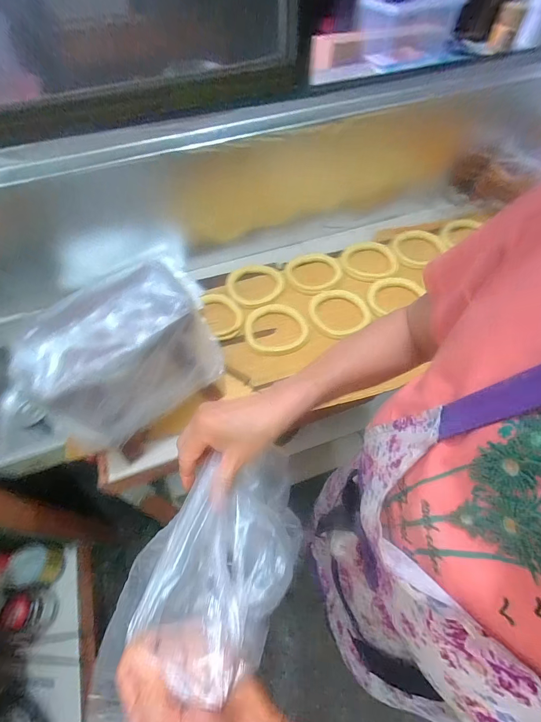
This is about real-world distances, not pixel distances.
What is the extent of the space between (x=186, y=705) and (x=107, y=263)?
2.929 ft

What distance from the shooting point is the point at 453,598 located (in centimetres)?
20.7

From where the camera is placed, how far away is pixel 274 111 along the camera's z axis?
0.788 meters

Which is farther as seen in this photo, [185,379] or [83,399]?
[185,379]

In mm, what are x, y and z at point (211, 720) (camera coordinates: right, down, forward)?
(-37, 222, 207)

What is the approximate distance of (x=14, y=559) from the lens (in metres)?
0.788

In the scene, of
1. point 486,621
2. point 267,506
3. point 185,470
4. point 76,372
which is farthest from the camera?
point 76,372

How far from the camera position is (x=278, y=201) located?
1036 millimetres

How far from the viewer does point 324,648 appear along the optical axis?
1055 mm

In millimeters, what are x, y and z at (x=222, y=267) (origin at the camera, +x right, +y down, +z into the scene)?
(-145, -281, 1007)

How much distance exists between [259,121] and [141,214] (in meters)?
0.353

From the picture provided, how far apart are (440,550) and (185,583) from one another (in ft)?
0.602

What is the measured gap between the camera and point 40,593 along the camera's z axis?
0.841 metres

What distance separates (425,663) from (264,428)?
0.204 meters

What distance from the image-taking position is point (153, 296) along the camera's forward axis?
52.1 cm

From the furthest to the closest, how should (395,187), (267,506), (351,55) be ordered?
(395,187) > (351,55) > (267,506)

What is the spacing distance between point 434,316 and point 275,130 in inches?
25.20

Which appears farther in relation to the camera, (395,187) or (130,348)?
(395,187)

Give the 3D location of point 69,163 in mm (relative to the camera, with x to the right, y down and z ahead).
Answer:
(-417, -409, 696)

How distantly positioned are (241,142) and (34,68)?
1607mm

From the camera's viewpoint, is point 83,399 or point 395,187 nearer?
point 83,399

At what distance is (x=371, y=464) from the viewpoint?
297 millimetres

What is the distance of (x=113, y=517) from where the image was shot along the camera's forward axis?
3.731 ft
